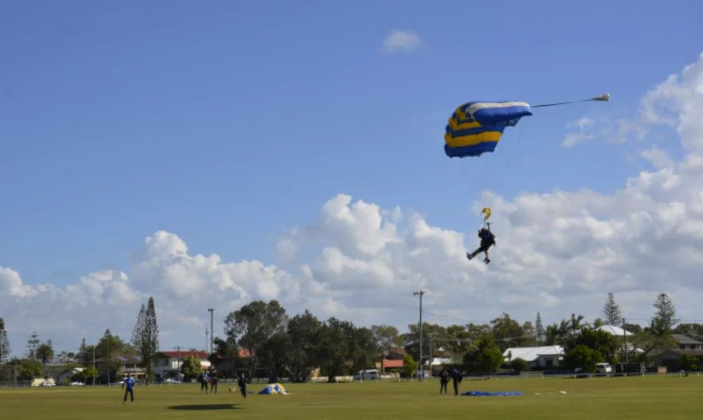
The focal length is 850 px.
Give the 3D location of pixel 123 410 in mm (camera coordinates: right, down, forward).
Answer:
(-10592, 9307, 39312)

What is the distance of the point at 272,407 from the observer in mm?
40125

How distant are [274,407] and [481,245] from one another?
43.0 feet

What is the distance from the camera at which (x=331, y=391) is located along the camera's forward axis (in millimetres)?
63094

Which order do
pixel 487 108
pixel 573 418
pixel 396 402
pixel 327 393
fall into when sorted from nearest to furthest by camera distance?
pixel 573 418 < pixel 487 108 < pixel 396 402 < pixel 327 393

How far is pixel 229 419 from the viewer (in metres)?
32.5

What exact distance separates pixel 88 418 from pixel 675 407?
2376cm

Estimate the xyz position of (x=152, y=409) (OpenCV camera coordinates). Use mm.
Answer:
(-9504, 9521, 40500)

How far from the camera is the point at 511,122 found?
35469mm

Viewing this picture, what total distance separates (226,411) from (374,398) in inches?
502

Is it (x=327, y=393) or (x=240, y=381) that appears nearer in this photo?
(x=240, y=381)

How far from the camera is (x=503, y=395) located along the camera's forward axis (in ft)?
159

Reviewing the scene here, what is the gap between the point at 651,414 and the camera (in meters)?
31.1

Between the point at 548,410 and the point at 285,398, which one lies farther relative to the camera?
the point at 285,398

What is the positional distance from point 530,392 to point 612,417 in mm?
23791

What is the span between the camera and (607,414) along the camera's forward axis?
3188cm

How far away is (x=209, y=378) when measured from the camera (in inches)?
2884

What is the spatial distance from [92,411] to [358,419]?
1449 cm

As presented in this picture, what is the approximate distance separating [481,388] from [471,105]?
34.8m

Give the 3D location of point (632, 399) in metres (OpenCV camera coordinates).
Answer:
(14.12, 9.52, 42.59)

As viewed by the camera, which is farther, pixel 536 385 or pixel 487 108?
pixel 536 385

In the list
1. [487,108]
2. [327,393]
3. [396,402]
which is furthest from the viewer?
[327,393]

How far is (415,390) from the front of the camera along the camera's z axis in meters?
61.7
